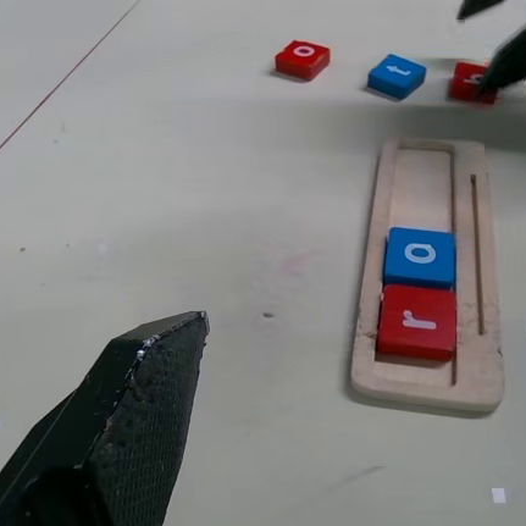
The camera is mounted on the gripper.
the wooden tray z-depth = 10.2 inches
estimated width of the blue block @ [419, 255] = 1.2 inches
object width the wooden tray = 2.3 inches
